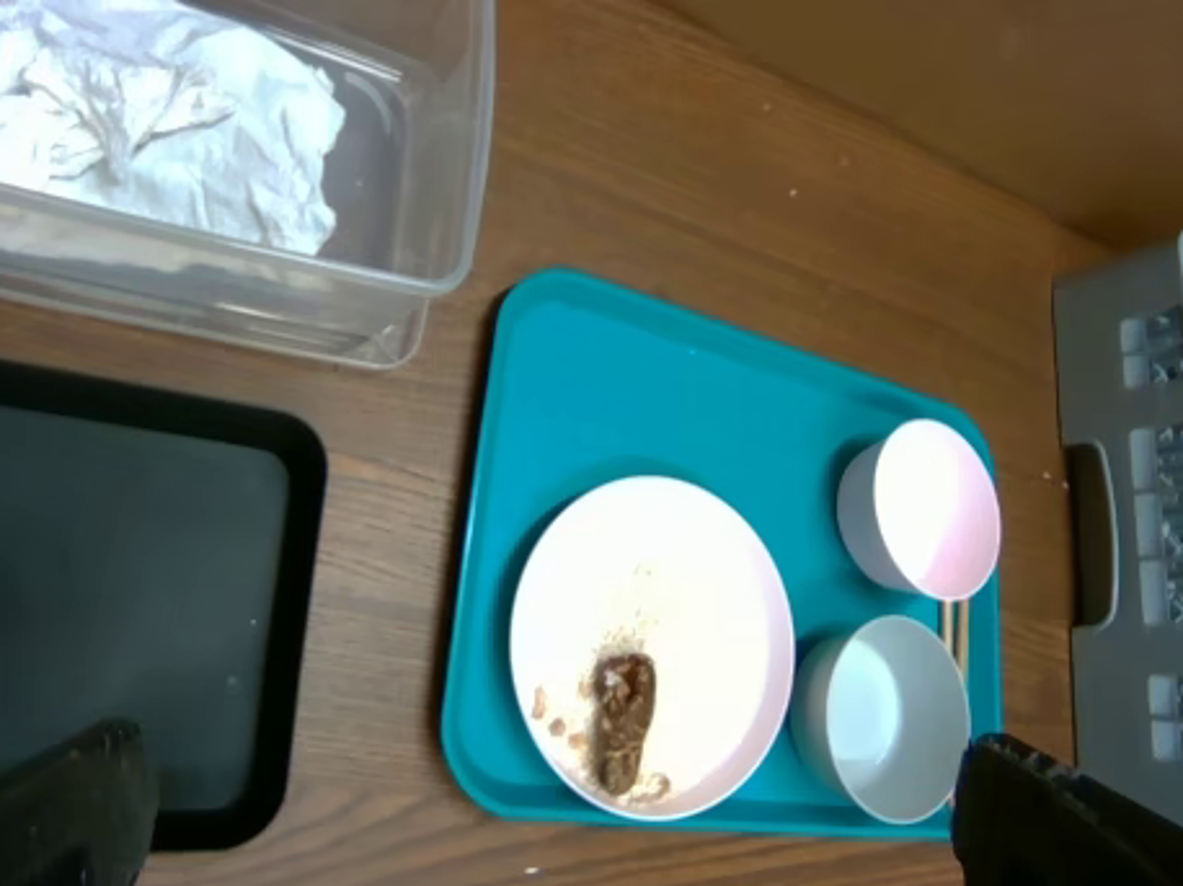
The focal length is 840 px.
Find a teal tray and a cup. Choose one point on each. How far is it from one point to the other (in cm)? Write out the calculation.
Teal tray: at (639, 388), depth ≈ 51.9 cm
Cup: at (879, 701), depth ≈ 54.2 cm
Difference across the image ≈ 25.5 cm
Depth difference = 54.2 − 51.9 = 2.3 cm
Straight-line distance = √(difference across the image² + depth difference²) = √(25.5² + 2.3²) = 25.6 cm
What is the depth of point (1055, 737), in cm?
63.3
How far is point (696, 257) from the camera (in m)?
0.56
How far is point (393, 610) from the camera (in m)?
0.42
